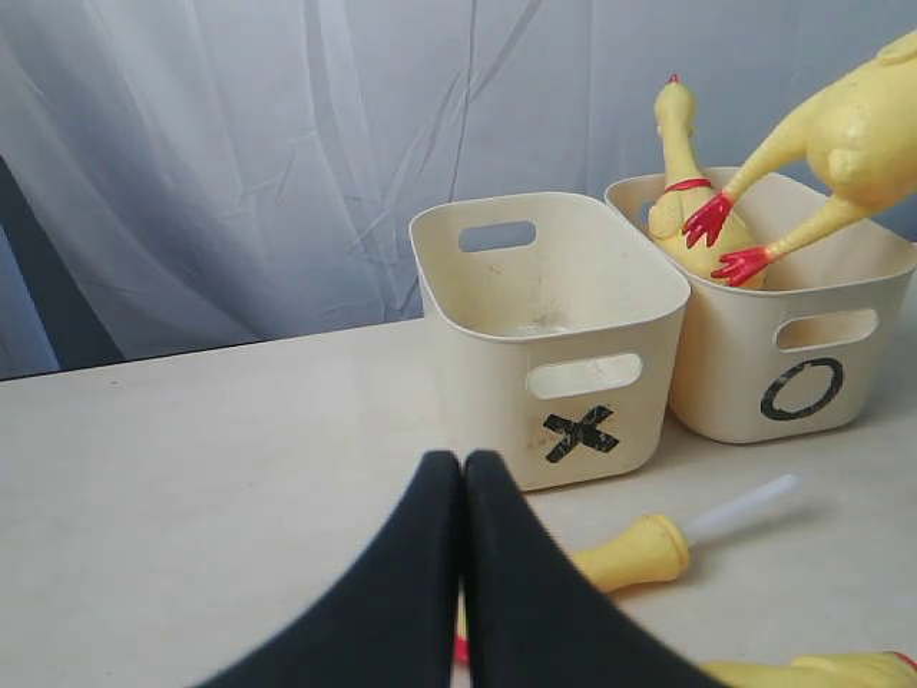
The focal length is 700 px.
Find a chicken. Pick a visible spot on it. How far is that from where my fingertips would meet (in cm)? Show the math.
Where the fingertips would meet: at (466, 499), depth ≈ 12.0 cm
Chicken: at (854, 129), depth ≈ 42.6 cm
Forward = object depth - fingertip depth = 42.6 - 12.0 = 30.6 cm
Right of the fingertips ≈ 23.6 cm
Down from the fingertips ≈ -14.0 cm
Straight-line distance = √(forward² + right² + down²) = √(30.6² + 23.6² + (-14.0)²) = 41.1 cm
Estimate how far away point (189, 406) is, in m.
0.64
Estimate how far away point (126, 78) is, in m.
0.75
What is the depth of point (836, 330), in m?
0.54
